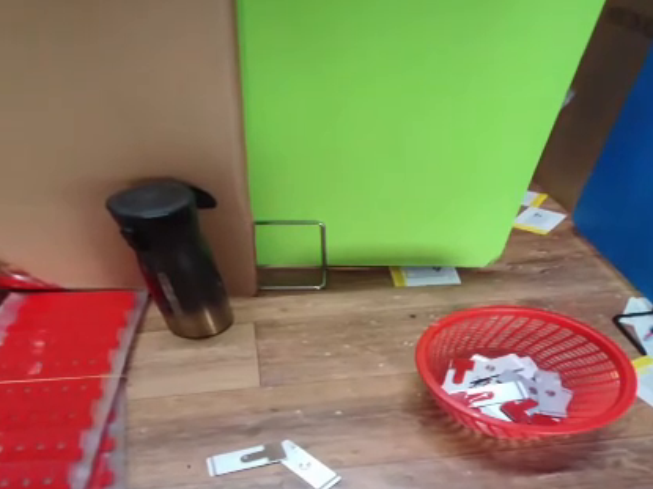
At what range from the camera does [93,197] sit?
19.42 inches

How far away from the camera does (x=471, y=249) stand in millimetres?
574

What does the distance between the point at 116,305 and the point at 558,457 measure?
1.594 feet

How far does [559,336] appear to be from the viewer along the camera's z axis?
441 mm

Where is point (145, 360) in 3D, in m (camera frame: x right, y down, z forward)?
(-0.183, 0.153, 0.475)

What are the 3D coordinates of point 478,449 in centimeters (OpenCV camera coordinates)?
(13.0, 22.2, 36.8)

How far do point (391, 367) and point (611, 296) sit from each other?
0.296 metres

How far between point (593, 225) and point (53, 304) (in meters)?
0.651

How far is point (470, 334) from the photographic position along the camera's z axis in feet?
1.468

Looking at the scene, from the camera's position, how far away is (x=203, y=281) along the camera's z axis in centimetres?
48.2

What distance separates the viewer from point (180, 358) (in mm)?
478

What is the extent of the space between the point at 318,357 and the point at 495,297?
0.763 ft

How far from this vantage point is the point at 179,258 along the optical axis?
0.456m

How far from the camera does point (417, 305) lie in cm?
55.6

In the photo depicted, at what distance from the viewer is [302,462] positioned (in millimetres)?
353

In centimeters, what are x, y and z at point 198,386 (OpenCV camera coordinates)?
(-12.3, 17.7, 44.0)
